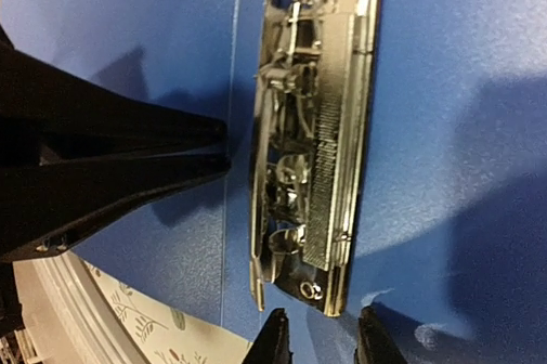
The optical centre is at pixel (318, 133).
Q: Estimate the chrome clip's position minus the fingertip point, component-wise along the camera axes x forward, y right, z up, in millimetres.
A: [-1, 0, 85]
